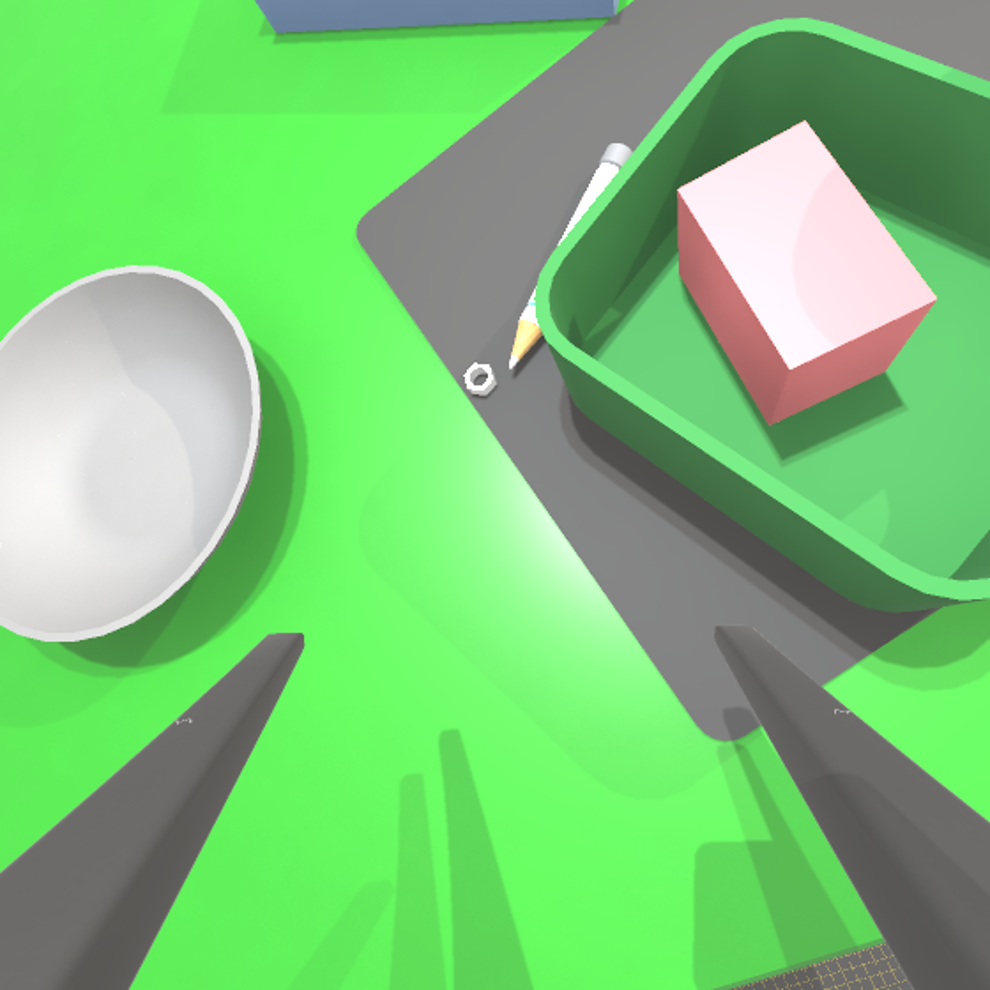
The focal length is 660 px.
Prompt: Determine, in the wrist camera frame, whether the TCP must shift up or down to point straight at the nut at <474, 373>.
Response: up

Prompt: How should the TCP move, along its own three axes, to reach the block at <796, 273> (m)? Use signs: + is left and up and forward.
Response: [-0.073, 0.071, 0.059]

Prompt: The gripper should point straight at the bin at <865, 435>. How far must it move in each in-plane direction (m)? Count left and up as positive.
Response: [-0.107, 0.026]

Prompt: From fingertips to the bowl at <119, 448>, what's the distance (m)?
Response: 0.219

